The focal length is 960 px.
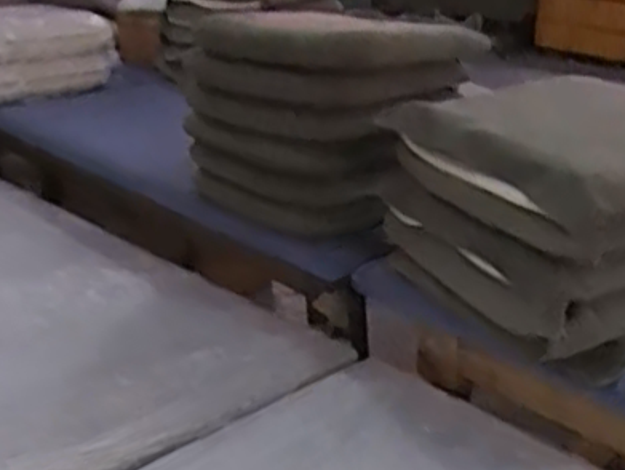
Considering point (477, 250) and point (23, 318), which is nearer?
point (477, 250)

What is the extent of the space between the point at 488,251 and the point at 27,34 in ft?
5.733

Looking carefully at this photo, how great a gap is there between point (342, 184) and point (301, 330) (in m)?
0.272

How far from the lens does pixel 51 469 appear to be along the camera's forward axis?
1.354 metres

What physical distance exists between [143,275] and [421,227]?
2.143 ft

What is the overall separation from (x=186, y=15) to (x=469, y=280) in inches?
64.45

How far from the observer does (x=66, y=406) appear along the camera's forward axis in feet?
5.000

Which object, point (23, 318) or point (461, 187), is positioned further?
point (23, 318)

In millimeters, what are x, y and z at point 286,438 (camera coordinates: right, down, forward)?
(-37, 295, 1420)

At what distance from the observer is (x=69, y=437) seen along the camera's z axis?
143.1 centimetres

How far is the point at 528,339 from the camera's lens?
53.50 inches

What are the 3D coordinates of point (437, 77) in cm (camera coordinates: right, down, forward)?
(21.6, -27.3, 165.0)

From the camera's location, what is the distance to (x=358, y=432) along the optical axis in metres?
1.414

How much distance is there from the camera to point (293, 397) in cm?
153.4

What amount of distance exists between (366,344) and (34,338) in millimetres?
580

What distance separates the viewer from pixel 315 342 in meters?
1.703

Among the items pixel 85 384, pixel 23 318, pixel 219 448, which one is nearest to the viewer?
pixel 219 448

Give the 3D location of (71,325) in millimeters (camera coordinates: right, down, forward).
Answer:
(-429, 159, 1729)

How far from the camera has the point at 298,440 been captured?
1417mm

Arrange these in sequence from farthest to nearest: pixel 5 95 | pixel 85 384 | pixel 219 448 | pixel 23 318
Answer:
pixel 5 95
pixel 23 318
pixel 85 384
pixel 219 448

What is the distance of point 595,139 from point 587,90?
0.082 metres

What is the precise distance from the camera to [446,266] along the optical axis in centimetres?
152.2
